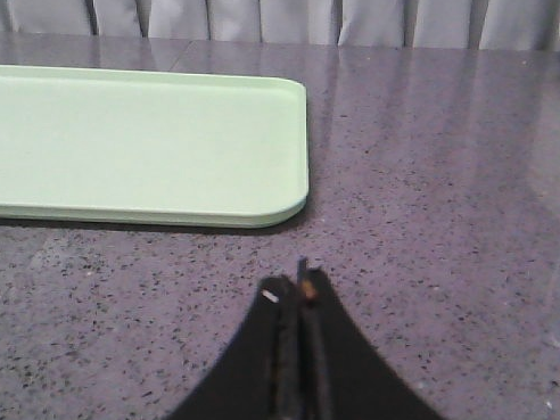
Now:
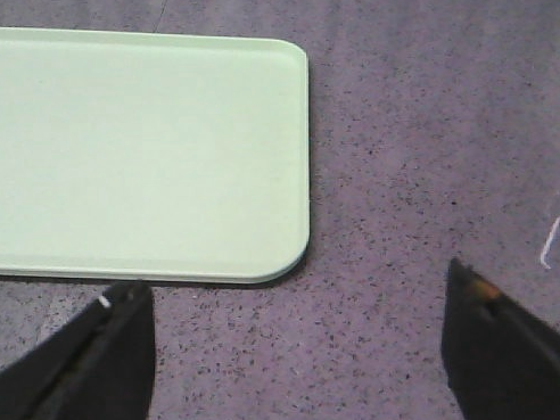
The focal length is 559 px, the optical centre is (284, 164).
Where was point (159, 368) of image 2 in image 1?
[154, 287]
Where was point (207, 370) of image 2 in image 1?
[204, 289]
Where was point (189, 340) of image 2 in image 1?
[186, 268]
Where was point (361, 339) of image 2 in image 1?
[363, 271]
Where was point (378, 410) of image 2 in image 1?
[383, 320]
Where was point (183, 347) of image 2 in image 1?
[179, 273]
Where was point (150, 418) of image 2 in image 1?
[142, 322]
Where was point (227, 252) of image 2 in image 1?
[226, 209]
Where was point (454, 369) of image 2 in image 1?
on the gripper
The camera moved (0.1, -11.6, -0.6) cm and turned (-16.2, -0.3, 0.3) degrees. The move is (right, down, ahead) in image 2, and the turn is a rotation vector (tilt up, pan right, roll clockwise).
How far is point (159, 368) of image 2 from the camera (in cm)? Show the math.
In image 1: (154, 287)
Lens distortion: small
With the camera's turn undone = (154, 287) rotated by (16.2, 0.3, -0.3) degrees = (160, 128)
Disparity in y = 128 − 368 = -240 px
Pixels from centre = 128 − 164 = -36 px
Depth = (focal length × move down − pixels from centre × move ahead) / disparity = (559 × (-11.6) − (-36) × (-0.6)) / (-240) = (-6484.4 − 21.6) / (-240) = -6506 / (-240) = 27.1 cm
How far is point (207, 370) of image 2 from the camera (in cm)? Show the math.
In image 1: (204, 289)
Lens distortion: small
With the camera's turn undone = (204, 289) rotated by (16.2, 0.3, -0.3) degrees = (209, 129)
Disparity in y = 129 − 370 = -241 px
Pixels from centre = 129 − 164 = -35 px
Depth = (focal length × move down − pixels from centre × move ahead) / disparity = (559 × (-11.6) − (-35) × (-0.6)) / (-241) = (-6484.4 − 21) / (-241) = -6505.4 / (-241) = 27.0 cm
